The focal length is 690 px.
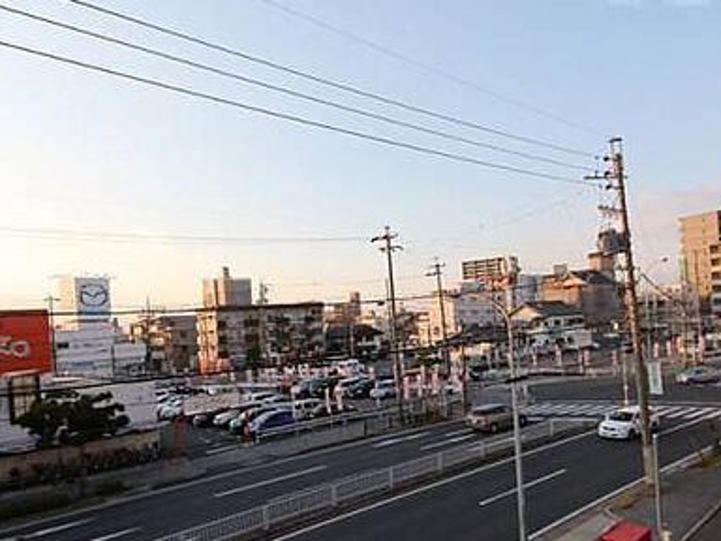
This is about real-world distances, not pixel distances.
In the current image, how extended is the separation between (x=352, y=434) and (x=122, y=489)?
545 inches

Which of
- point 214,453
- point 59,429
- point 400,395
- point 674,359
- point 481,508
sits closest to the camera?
point 481,508

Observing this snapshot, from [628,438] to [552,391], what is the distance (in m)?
23.6

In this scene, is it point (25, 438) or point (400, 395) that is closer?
point (25, 438)

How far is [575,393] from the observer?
5347 cm

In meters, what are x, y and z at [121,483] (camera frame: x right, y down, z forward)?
(-10.03, 8.94, 28.97)

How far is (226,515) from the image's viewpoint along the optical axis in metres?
23.2

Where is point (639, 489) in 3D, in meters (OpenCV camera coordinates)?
(9.20, 7.21, 22.68)

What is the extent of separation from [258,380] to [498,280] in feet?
194

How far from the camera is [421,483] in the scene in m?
25.4

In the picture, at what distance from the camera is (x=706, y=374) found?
53818mm

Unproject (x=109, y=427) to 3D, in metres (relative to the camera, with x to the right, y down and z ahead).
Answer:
(-10.57, 6.62, 29.21)

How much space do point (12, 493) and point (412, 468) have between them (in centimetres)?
1706

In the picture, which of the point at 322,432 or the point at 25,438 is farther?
the point at 322,432

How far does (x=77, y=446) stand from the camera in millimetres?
28752

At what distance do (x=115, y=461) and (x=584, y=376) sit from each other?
46.9m

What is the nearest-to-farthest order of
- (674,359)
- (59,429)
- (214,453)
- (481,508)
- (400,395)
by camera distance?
1. (481,508)
2. (59,429)
3. (214,453)
4. (400,395)
5. (674,359)

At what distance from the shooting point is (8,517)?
2482 cm

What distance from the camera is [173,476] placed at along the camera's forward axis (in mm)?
30898

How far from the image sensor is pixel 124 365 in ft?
255

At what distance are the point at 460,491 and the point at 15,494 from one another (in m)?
18.5

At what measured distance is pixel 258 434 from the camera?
1535 inches

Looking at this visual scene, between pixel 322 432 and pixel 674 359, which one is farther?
pixel 674 359
